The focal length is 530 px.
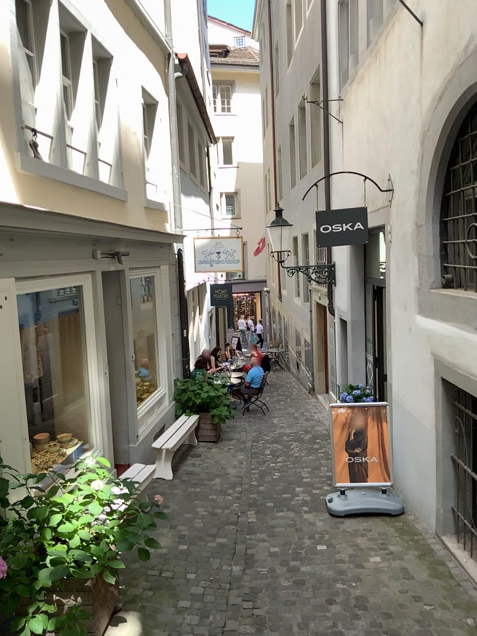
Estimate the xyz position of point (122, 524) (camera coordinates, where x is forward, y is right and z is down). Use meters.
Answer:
(3.79, -0.84, 1.49)

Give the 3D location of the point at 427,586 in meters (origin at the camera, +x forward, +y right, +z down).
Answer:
(4.05, 1.44, 2.07)

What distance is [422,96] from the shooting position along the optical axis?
4316 millimetres

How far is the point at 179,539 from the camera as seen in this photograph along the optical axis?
497 centimetres

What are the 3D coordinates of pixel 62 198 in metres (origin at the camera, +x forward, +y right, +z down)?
(4.72, -1.58, -1.05)

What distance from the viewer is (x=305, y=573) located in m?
4.33

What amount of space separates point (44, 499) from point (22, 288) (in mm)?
1683

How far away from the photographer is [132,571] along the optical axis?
434cm

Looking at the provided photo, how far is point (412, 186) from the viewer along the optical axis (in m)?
4.74

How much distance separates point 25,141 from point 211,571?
3.81 metres

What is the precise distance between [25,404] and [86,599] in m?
1.50

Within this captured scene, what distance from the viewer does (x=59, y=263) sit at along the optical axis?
4727 mm

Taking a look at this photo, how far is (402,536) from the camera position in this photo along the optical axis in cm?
489

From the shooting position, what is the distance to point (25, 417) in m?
4.08

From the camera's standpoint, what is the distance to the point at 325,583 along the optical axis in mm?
4172
